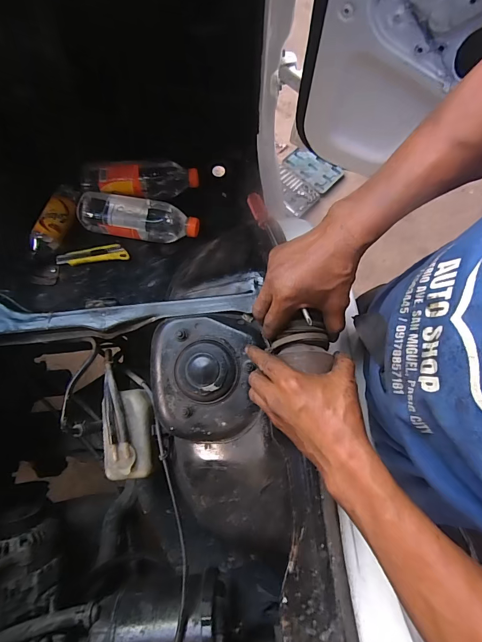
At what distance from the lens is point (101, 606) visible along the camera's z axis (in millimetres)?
490

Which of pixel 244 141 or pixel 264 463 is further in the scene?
pixel 244 141

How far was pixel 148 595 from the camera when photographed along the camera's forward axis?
0.505 meters

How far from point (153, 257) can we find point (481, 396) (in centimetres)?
65.5

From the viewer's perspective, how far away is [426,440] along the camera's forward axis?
0.284 m

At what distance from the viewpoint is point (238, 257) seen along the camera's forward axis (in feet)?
1.822

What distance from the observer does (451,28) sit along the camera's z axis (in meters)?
0.507

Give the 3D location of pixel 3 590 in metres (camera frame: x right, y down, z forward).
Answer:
(-0.331, 0.376, 0.488)

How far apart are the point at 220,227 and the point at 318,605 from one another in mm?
652

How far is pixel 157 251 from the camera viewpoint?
76.0 cm

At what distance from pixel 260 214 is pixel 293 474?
14.09 inches

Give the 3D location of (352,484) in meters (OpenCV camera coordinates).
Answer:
(0.098, 0.142, 0.306)

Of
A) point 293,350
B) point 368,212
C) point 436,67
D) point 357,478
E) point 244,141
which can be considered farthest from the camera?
point 244,141

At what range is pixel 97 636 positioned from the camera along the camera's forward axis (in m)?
0.462

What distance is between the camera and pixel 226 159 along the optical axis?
2.721ft

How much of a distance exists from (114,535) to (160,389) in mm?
407

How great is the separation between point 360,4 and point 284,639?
869 mm

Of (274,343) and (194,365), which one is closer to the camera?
(274,343)

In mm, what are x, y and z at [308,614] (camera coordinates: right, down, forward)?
(78, 340, 406)

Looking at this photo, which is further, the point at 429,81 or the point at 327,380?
the point at 429,81

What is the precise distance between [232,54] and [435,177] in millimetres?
602

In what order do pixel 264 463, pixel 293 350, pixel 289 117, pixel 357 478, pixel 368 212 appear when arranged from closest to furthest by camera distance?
1. pixel 357 478
2. pixel 368 212
3. pixel 293 350
4. pixel 264 463
5. pixel 289 117

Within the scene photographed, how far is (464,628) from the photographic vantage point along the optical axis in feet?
0.790
